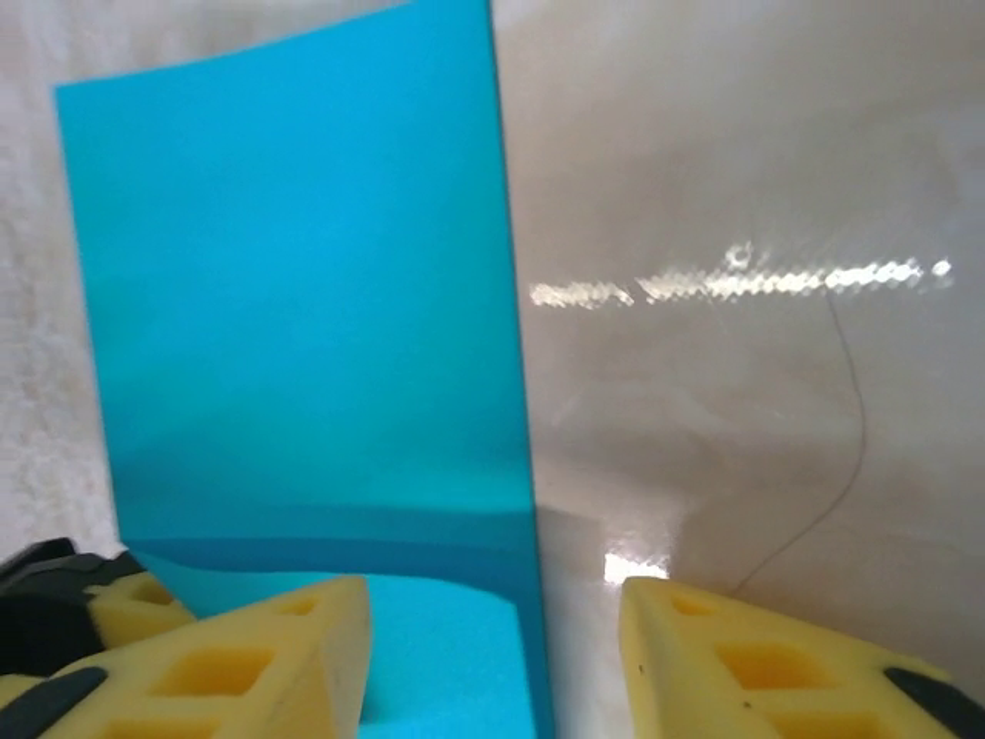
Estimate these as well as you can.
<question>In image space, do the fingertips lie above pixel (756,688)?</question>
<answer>yes</answer>
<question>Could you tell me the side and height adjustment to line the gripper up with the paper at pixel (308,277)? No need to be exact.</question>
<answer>left 39 mm, then up 36 mm</answer>
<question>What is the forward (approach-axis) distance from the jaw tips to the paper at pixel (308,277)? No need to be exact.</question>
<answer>approx. 55 mm</answer>
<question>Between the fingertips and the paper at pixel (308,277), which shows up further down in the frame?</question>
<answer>the fingertips</answer>
